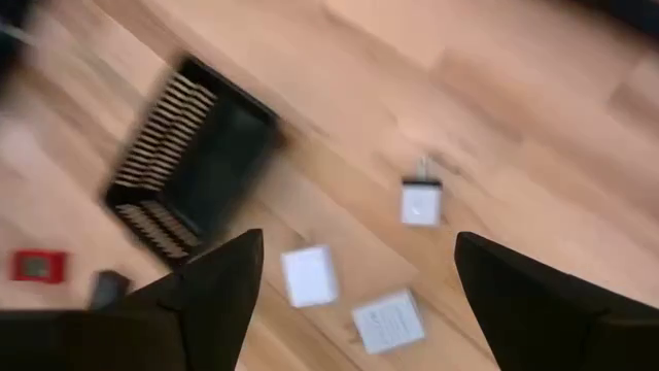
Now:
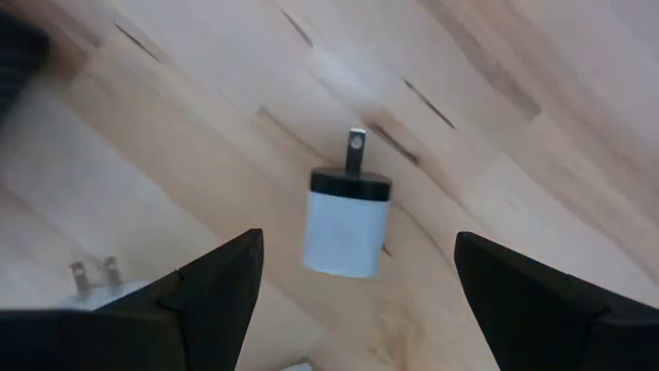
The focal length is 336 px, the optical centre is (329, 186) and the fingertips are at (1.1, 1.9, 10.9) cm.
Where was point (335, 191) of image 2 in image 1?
[412, 184]
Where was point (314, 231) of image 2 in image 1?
[404, 205]
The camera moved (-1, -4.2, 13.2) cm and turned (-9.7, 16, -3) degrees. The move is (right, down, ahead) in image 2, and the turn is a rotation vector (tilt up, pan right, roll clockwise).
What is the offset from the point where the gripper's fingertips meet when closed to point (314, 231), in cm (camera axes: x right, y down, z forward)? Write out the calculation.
Same point in image 1: (404, 205)
Lens distortion: small
With the camera's turn undone = (404, 205) rotated by (9.7, -16, 3) degrees = (309, 149)
Disparity in y = 149 - 231 = -82 px
Pixels from centre = 149 - 186 = -37 px
Depth = (focal length * move down - pixels from centre * move ahead) / disparity = (336 * (-4.2) - (-37) * 13.2) / (-82) = (-1411.2 - (-488.4)) / (-82) = -922.8 / (-82) = 11.3 cm
Right of the camera = (x - centre x) * depth / focal length = (314 - 329) * 11.3 / 336 = -0.5 cm
Down from the camera = (y - centre y) * depth / focal length = (231 - 186) * 11.3 / 336 = 1.5 cm
From the fingertips = (right, down, depth) - fingertips = (-0.5, 1.5, 11.3) - (1.1, 1.9, 10.9) = (-1.6, -0.4, 0.4) cm
Between the fingers? yes
